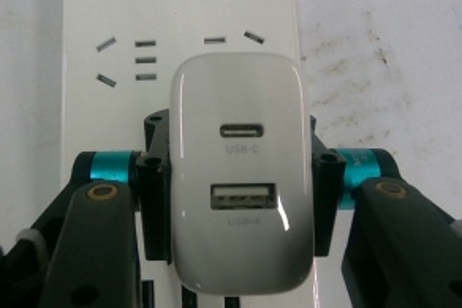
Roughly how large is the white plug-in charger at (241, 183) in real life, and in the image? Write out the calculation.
Actual size ≈ 6.2 cm
Edge pixels: (238, 53), (244, 293)
Size in the image = √((244 − 238)² + (293 − 53)²) = 240 px
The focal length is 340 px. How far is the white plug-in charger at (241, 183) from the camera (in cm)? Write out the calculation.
Distance from the camera = focal length × actual size / size in the image = 340 × 6.2 / 240 = 8.8 cm
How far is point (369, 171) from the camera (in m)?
0.09
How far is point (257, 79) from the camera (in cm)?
8.8
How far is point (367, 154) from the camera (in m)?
0.10
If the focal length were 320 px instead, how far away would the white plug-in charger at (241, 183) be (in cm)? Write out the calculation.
Distance from the camera = focal length × actual size / size in the image = 320 × 6.2 / 240 = 8.3 cm
